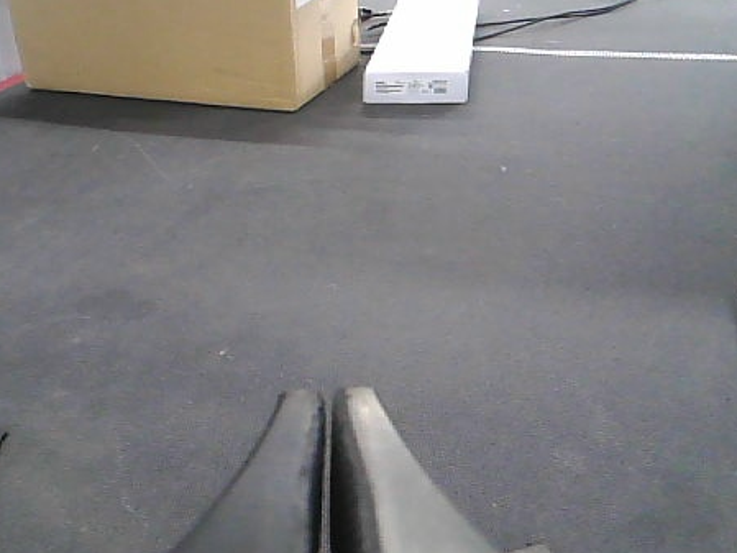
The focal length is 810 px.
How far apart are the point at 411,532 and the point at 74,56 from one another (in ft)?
3.969

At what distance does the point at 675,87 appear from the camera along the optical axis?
110.5cm

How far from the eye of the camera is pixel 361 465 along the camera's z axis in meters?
0.094

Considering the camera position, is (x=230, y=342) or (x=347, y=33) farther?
(x=347, y=33)

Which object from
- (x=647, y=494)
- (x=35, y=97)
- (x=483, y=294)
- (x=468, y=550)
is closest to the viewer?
(x=468, y=550)

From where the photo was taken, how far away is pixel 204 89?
111.0 cm

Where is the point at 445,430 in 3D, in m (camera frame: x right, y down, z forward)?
(0.050, 0.099, 0.531)

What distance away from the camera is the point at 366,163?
0.924 meters

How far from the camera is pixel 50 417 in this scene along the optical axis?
21.79 inches

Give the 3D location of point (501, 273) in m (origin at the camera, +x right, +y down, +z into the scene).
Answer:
(0.114, -0.003, 0.702)

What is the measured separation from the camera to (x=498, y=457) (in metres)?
0.511

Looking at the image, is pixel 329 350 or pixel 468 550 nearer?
pixel 468 550

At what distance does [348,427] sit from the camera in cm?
10.8

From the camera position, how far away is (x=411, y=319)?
25.33 inches

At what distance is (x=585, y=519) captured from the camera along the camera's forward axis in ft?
1.532

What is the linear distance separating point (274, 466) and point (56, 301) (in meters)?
0.644

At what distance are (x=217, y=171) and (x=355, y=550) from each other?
2.841ft

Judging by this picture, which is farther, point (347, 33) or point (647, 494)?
point (347, 33)

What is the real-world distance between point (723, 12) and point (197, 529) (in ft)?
5.206

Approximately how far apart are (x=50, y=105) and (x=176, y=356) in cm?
70.5

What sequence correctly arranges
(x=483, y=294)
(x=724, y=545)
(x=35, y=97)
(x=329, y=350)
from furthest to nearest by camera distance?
(x=35, y=97)
(x=483, y=294)
(x=329, y=350)
(x=724, y=545)

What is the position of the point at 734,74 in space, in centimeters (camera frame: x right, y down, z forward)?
(50.1, -27.8, 114.0)

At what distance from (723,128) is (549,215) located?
31.7 centimetres
